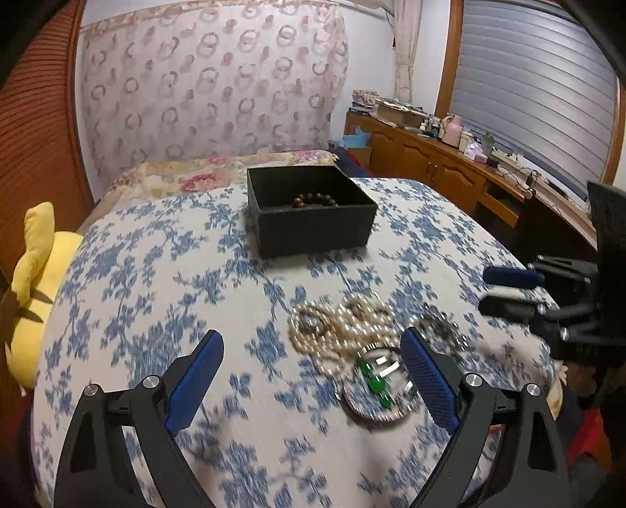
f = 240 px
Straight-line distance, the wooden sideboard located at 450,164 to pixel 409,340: 60 in.
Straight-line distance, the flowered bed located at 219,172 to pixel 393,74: 75 in.
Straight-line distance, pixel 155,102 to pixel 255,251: 79 in.
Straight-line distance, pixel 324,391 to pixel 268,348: 2 in.
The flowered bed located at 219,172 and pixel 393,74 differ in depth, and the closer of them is the flowered bed located at 219,172.
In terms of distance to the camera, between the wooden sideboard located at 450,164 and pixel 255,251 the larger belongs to the wooden sideboard located at 450,164.
